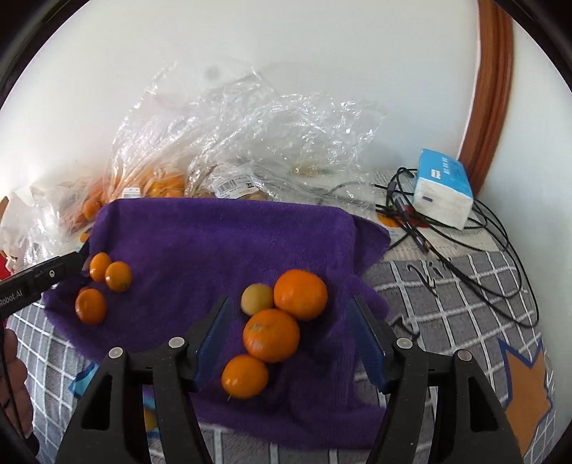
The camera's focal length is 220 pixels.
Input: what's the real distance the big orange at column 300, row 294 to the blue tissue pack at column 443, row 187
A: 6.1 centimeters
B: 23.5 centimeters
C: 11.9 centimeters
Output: B
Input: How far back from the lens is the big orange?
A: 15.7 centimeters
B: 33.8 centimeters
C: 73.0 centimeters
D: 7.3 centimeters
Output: A
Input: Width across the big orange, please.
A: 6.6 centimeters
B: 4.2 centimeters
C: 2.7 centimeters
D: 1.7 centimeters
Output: B
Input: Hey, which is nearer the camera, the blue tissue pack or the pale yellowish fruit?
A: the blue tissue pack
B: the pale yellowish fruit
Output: B
